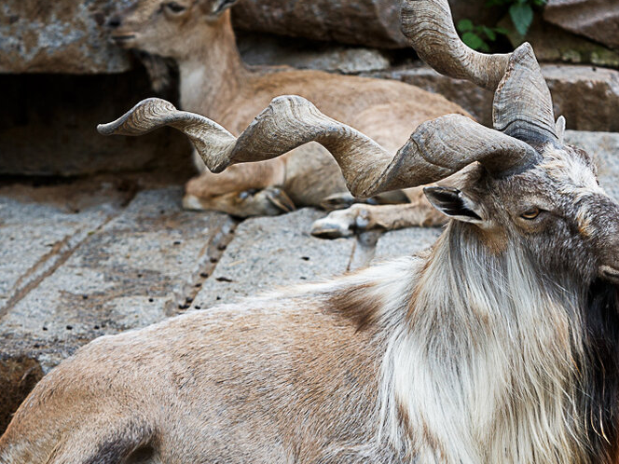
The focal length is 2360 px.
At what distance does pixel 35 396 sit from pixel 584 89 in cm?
701

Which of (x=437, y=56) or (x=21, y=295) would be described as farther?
(x=21, y=295)

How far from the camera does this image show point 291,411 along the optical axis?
782 cm

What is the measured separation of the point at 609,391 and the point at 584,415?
11cm

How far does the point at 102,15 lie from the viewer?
47.6ft

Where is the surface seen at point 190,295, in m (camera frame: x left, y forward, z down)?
(0.56, 11.07, 0.30)

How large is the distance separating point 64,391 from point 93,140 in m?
7.86

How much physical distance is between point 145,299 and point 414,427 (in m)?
3.61

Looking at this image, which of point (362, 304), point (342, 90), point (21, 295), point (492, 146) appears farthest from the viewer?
point (342, 90)

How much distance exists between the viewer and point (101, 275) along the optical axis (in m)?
11.7

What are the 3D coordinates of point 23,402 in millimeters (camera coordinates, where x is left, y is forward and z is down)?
(1020, 8458, 611)

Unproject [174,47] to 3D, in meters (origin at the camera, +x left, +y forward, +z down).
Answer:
(0.84, 14.80, -1.16)

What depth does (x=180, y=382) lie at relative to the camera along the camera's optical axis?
799 centimetres

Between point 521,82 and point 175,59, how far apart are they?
7487 mm

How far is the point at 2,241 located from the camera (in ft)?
41.9

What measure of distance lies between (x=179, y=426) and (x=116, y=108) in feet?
26.3

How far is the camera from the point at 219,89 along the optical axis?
1499 cm

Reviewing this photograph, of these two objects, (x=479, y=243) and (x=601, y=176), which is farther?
(x=601, y=176)

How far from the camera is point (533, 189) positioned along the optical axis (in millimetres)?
7131

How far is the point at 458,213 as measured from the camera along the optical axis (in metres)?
7.29

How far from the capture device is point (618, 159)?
1332 cm

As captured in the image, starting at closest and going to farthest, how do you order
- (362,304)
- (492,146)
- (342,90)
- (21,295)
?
(492,146)
(362,304)
(21,295)
(342,90)
